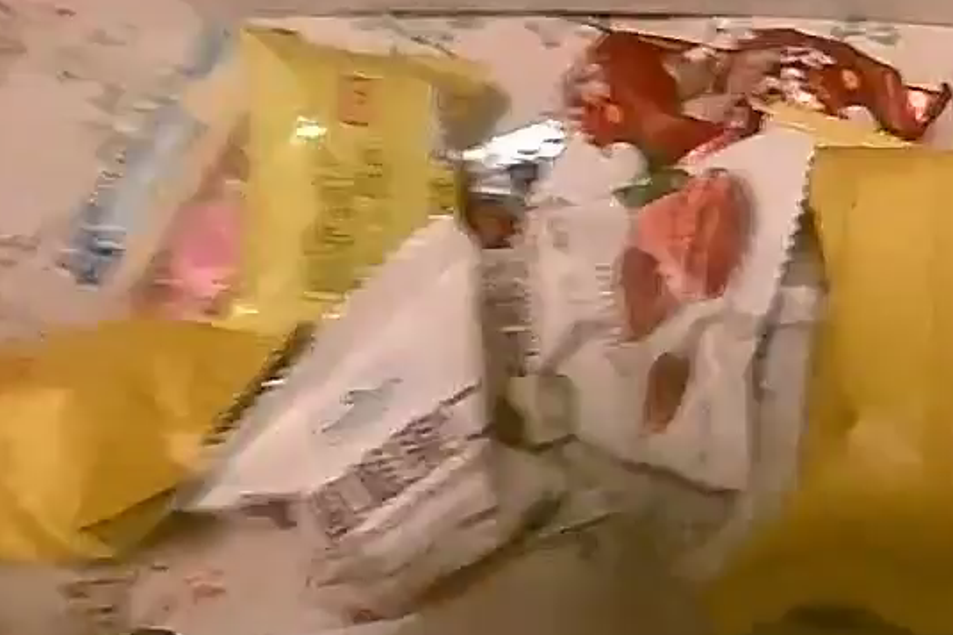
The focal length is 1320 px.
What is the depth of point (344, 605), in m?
0.277
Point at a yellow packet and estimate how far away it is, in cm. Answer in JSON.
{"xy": [928, 509], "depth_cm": 25.2}
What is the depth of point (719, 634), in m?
0.267
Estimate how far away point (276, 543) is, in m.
0.286
